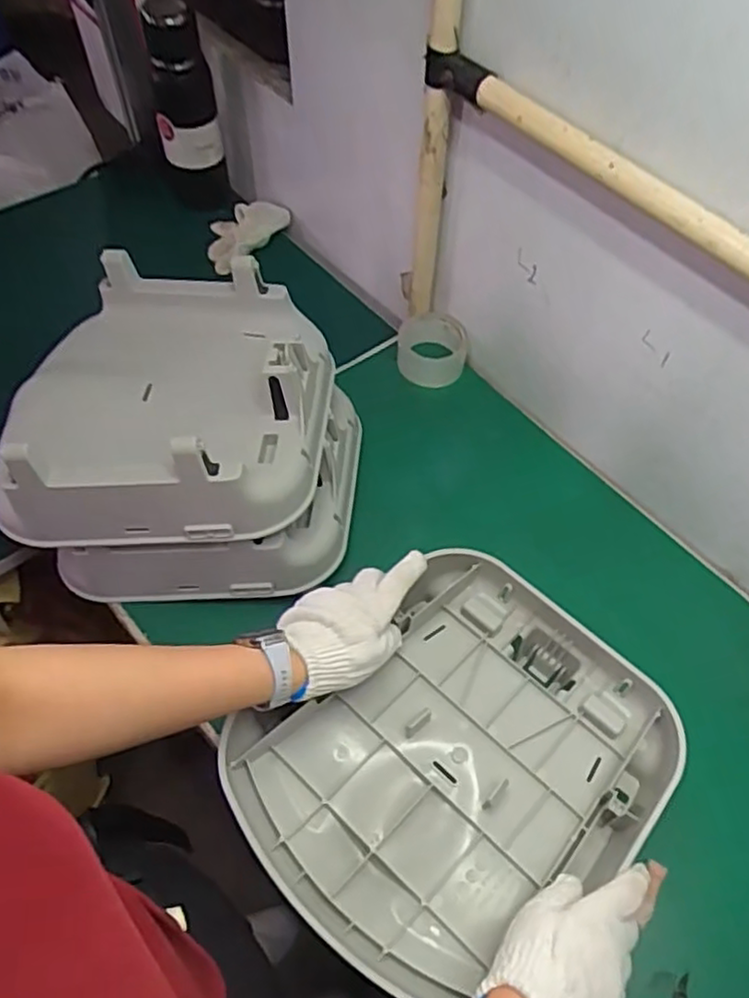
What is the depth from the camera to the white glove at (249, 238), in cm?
104.5
